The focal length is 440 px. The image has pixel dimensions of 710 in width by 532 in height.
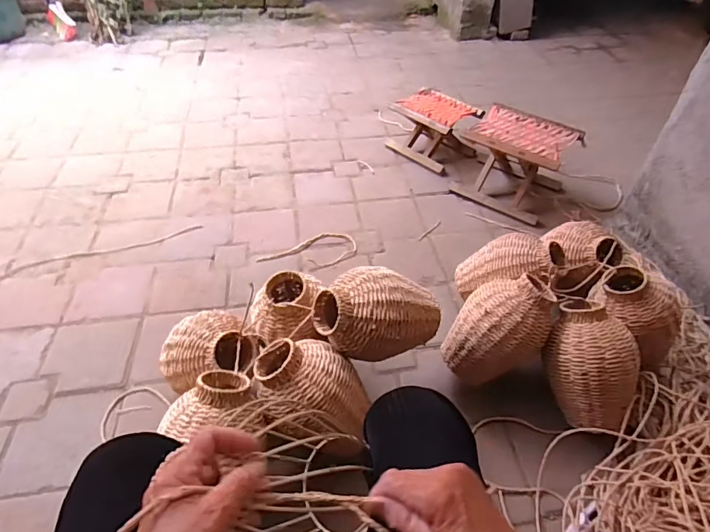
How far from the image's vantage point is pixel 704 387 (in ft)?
3.196

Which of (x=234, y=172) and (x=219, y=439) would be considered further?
(x=234, y=172)

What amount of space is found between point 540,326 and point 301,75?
6.212 feet

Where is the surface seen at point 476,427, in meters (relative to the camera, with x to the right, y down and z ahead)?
(0.261, 0.346, 0.937)

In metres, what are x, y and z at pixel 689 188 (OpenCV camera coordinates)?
(0.930, -0.216, 1.203)

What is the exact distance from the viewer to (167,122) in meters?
1.920

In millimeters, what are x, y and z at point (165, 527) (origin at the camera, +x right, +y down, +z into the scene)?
(-123, 170, 289)

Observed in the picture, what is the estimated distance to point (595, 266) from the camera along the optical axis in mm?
1029

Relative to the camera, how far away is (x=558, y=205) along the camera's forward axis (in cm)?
155.6

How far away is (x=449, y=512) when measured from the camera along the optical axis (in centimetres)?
32.1

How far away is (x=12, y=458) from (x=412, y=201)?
1.249 m

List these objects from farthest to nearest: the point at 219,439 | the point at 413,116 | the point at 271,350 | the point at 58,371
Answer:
1. the point at 413,116
2. the point at 58,371
3. the point at 271,350
4. the point at 219,439

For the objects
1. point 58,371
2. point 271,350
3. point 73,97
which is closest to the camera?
point 271,350

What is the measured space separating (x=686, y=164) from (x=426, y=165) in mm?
806

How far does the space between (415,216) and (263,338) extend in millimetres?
785

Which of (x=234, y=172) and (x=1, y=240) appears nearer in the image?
(x=1, y=240)

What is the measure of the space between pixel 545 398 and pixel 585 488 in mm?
197

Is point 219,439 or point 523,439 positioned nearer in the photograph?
point 219,439

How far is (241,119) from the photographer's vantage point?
194.8 cm

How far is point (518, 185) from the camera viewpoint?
1573 millimetres

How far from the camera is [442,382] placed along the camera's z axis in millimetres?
1017

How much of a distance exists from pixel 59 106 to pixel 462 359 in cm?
210.4

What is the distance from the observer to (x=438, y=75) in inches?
96.07
